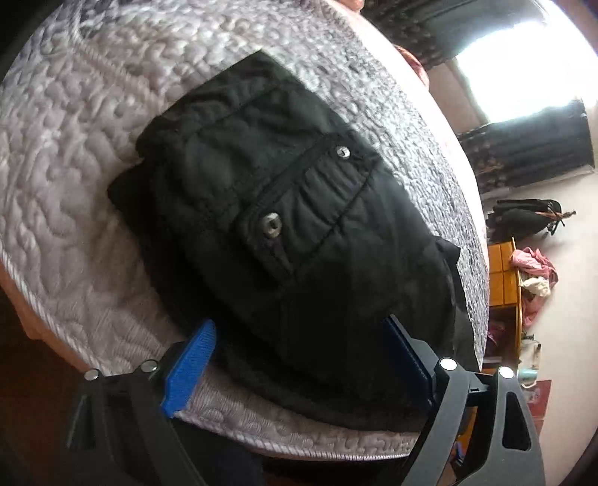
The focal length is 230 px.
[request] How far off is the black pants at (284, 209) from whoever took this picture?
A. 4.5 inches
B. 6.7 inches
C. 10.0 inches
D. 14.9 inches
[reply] A.
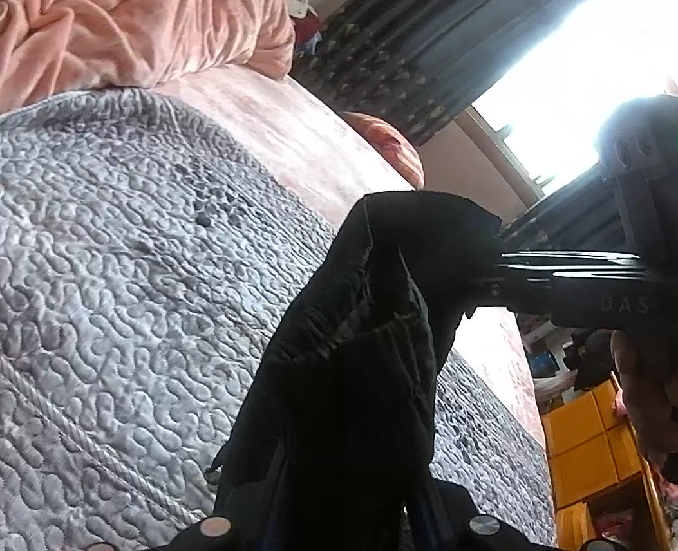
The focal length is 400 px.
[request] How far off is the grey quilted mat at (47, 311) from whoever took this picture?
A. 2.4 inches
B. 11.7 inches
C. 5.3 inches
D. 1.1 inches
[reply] B.
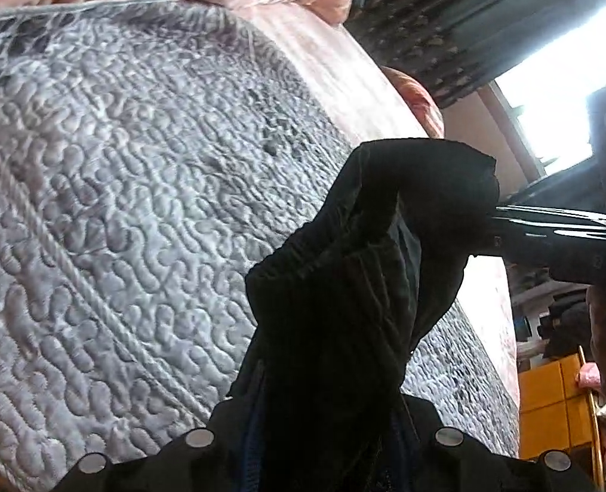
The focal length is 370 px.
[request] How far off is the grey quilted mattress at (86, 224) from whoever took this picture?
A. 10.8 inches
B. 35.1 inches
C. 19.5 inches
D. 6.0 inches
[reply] A.
